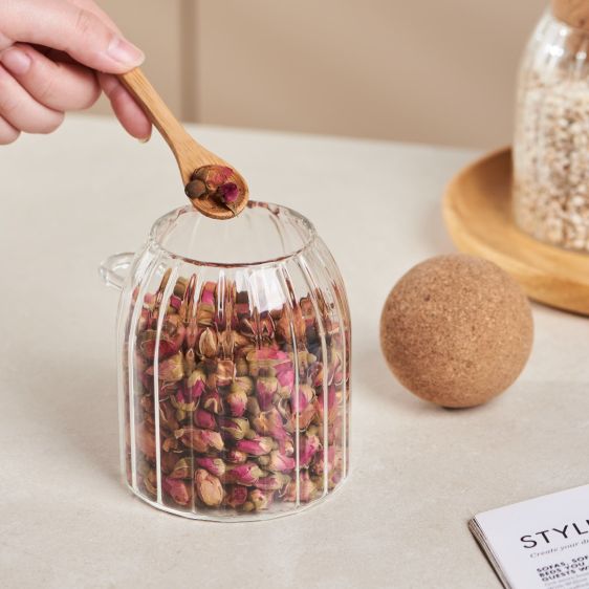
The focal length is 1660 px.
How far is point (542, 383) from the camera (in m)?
0.772
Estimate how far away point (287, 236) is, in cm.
73.0
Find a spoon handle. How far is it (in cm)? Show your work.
Pixel: (168, 125)
Opposite edges: (128, 72), (199, 166)
Size in the image = sqrt((199 - 128)^2 + (166 - 72)^2) = 118 px
Actual size: about 4.9 cm
Depth = focal length * actual size / size in the image = 1660 * 4.9 / 118 = 68.9 cm
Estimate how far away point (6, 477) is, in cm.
69.9
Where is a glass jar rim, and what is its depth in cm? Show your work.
Pixel: (251, 204)
Opposite edges: (150, 236), (315, 234)
Size in the image = sqrt((315 - 150)^2 + (236 - 234)^2) = 165 px
Actual size: about 7.0 cm
Depth = focal length * actual size / size in the image = 1660 * 7.0 / 165 = 70.4 cm
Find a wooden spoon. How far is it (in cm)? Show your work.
Pixel: (192, 156)
Opposite edges: (128, 72), (236, 214)
Size in the image = sqrt((236 - 128)^2 + (214 - 72)^2) = 178 px
Actual size: about 7.3 cm
Depth = focal length * actual size / size in the image = 1660 * 7.3 / 178 = 68.1 cm
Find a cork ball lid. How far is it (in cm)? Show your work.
Pixel: (456, 330)
Opposite edges: (380, 325), (531, 335)
Size in the image = sqrt((531 - 380)^2 + (335 - 325)^2) = 151 px
Actual size: about 6.5 cm
Depth = focal length * actual size / size in the image = 1660 * 6.5 / 151 = 71.5 cm
